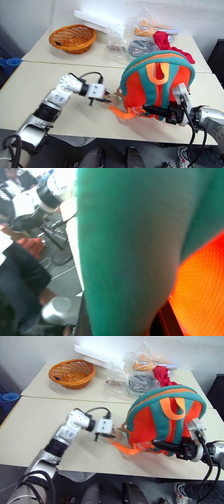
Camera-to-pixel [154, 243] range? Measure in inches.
2.4 inches.
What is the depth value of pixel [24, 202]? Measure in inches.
11.9 inches.
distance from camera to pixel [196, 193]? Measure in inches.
2.5 inches.
